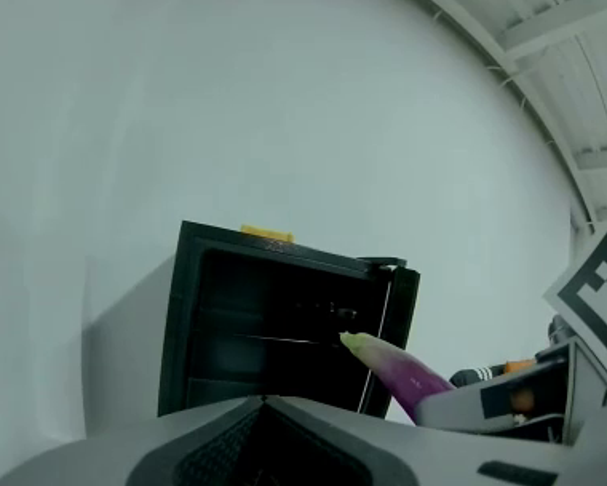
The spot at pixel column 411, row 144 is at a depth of 96.0 cm.
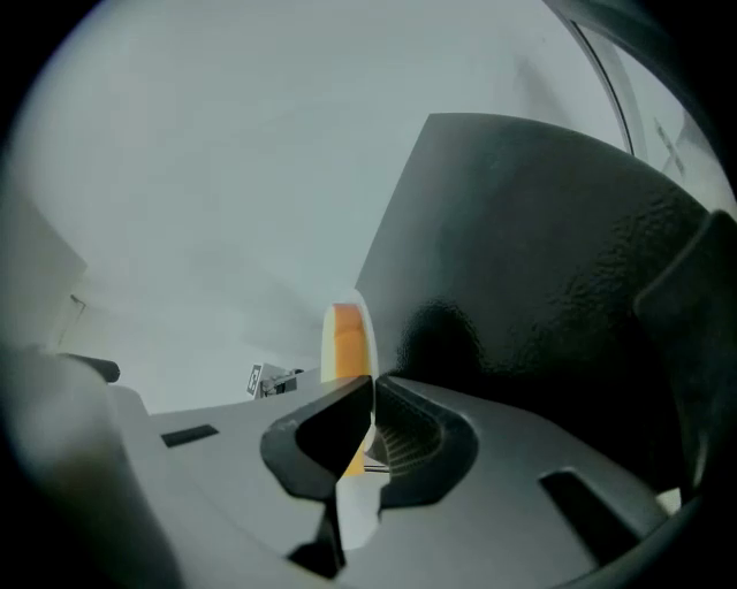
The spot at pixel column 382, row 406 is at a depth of 9.9 cm.
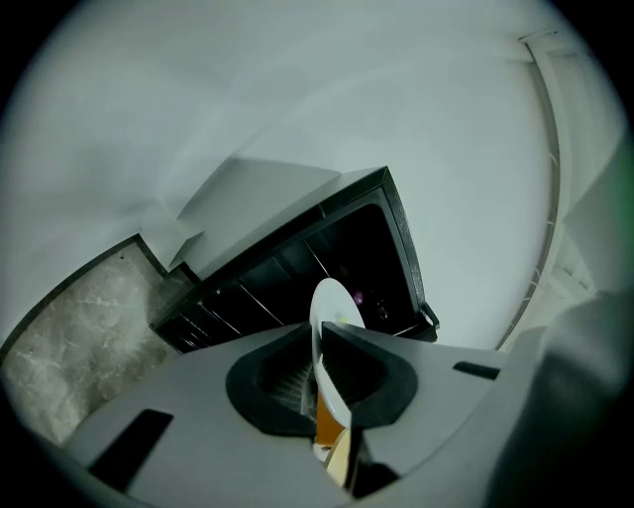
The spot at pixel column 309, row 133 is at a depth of 40.6 cm.
